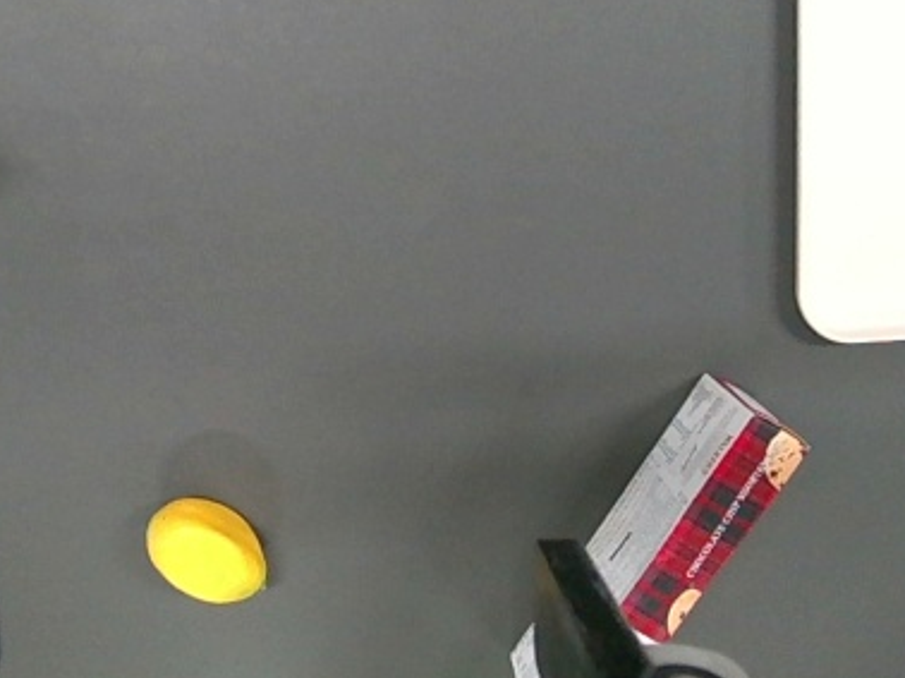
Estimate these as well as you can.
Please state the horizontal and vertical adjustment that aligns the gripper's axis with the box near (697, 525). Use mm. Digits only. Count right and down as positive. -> 225, 163
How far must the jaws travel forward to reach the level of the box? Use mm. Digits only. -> 336
